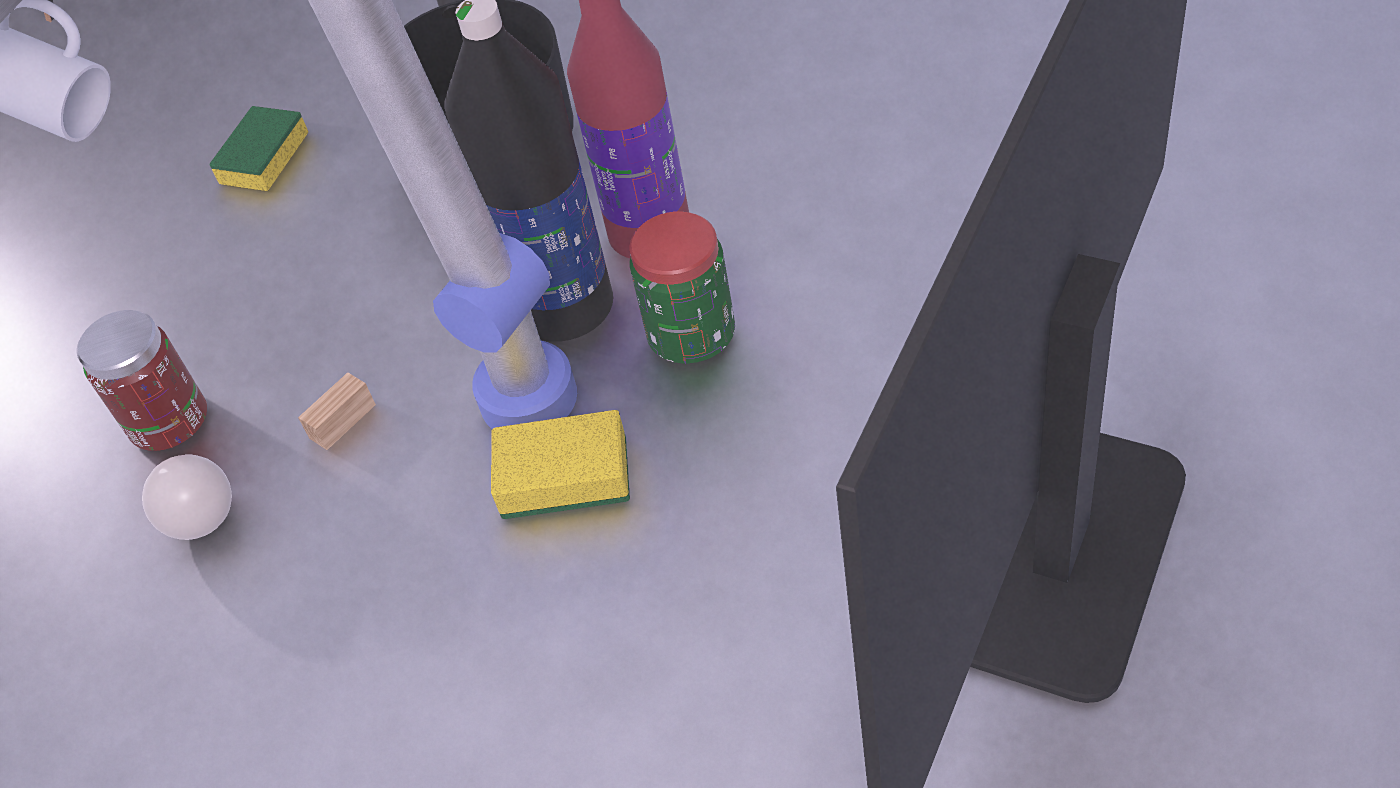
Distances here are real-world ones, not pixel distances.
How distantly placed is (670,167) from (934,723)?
58.0 cm

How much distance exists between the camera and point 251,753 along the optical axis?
1080 millimetres

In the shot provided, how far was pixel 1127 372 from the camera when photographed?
119.2cm

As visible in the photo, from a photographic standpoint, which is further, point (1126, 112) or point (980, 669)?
point (980, 669)

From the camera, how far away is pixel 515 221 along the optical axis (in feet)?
3.877

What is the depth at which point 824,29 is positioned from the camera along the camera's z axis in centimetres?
150.9

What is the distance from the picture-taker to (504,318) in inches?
44.19

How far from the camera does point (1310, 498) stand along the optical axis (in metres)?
1.098

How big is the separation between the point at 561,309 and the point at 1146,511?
49.2 centimetres

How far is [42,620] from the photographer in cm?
117.7

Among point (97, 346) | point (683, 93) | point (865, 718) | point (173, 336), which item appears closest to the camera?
point (865, 718)

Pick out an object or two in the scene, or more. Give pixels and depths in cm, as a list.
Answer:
- jar [682,287]: 118.3 cm
- bottle [528,167]: 114.1 cm

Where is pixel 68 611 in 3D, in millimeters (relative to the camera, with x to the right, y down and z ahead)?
(-490, 169, 1179)

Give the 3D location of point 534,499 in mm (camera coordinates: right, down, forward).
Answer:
(-127, 81, 1163)

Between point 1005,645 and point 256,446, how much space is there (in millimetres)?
631

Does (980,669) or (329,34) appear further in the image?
(980,669)

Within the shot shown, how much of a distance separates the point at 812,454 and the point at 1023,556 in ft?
0.608

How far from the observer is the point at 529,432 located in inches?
46.71
